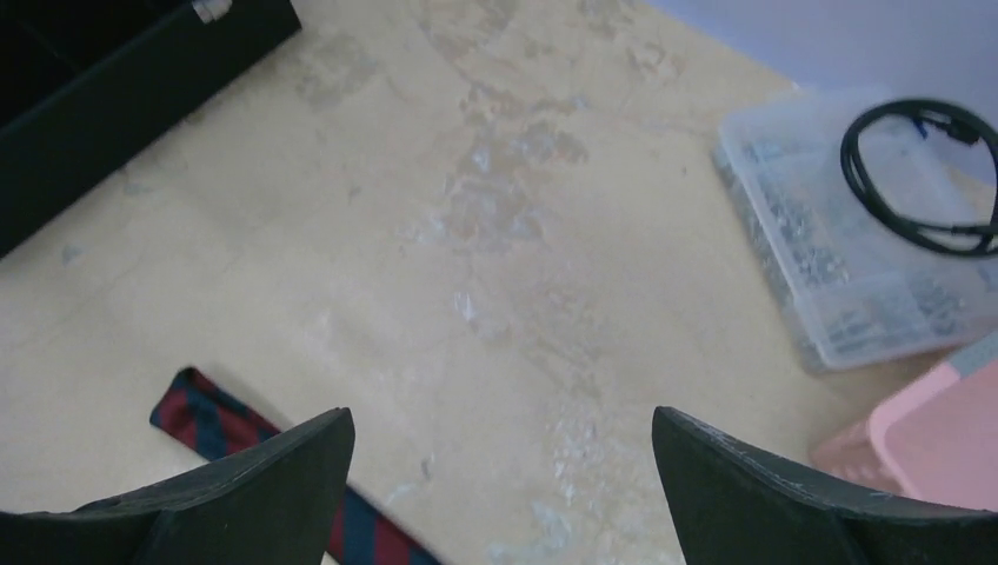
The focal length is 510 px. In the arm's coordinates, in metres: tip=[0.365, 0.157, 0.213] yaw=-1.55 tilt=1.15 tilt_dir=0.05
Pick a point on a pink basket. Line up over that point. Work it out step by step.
Pink basket: at (919, 452)
Where the gripper would land: (515, 471)
Error right in the image ≈ 0.261 m
Error up in the image ≈ 0.009 m
Image right, in the arm's axes = (cos(yaw), sin(yaw)) = (cos(-1.55), sin(-1.55)) = (0.021, -1.000)
Image up, in the arm's axes = (-sin(yaw), cos(yaw)) = (1.000, 0.021)
Move = error right * image right + error up * image up = 0.261 * (0.021, -1.000) + 0.009 * (1.000, 0.021) = (0.014, -0.261) m
New position = tip + move = (0.365, 0.157) + (0.014, -0.261) = (0.379, -0.104) m
Length of the move = sqrt(0.014^2 + (-0.261)^2) = 0.261 m
Lined up already (within 0.02 m)? 0.261 >= 0.02, so no
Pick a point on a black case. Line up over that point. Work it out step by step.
Black case: at (112, 64)
Where the gripper would land: (515, 471)
Error right in the image ≈ -0.303 m
Error up in the image ≈ 0.288 m
Image right, in the arm's axes = (cos(yaw), sin(yaw)) = (cos(-1.55), sin(-1.55)) = (0.021, -1.000)
Image up, in the arm's axes = (-sin(yaw), cos(yaw)) = (1.000, 0.021)
Move = error right * image right + error up * image up = -0.303 * (0.021, -1.000) + 0.288 * (1.000, 0.021) = (0.282, 0.309) m
New position = tip + move = (0.365, 0.157) + (0.282, 0.309) = (0.647, 0.466) m
Length of the move = sqrt(0.282^2 + 0.309^2) = 0.418 m
Lined up already (within 0.02 m)? 0.418 >= 0.02, so no
